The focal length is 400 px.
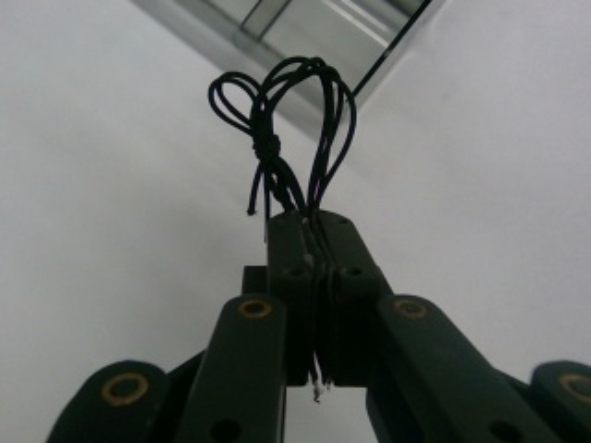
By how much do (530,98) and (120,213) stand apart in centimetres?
20.7

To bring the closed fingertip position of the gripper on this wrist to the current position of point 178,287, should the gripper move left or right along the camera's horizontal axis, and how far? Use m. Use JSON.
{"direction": "left", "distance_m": 0.062}

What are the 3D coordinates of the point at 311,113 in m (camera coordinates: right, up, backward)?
(0.007, 0.053, -0.198)

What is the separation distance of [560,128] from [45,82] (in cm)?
25.9

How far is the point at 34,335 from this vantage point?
20.5cm

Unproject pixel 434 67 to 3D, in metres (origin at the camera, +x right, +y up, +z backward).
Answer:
(0.066, 0.074, -0.195)

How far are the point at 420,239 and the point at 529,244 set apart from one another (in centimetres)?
4.9

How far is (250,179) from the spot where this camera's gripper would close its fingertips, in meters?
0.094

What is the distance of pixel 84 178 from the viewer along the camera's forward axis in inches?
8.02

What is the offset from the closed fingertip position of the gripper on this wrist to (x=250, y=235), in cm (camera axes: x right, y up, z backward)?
(-2.5, 0.0, -8.7)

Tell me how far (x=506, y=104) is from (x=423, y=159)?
46 mm

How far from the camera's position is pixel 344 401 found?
19.7 centimetres

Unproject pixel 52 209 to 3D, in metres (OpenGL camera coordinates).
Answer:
(-0.129, 0.006, -0.205)

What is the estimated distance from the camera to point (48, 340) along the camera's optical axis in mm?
204

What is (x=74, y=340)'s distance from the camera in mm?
203

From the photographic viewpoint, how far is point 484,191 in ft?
0.636

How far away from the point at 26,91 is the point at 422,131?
0.678 ft

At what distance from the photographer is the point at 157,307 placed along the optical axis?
20.1cm

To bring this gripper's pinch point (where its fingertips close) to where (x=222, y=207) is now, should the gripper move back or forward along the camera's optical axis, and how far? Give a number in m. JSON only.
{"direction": "forward", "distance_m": 0.087}

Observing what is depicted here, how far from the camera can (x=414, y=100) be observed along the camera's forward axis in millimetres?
196

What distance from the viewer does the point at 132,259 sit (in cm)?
20.2

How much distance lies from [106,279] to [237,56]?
0.133m
